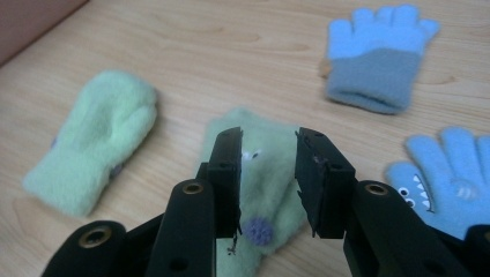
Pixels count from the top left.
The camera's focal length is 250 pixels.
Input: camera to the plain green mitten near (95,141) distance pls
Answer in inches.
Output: About 7.0 in
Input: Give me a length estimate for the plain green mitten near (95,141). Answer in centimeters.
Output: About 10.6 cm
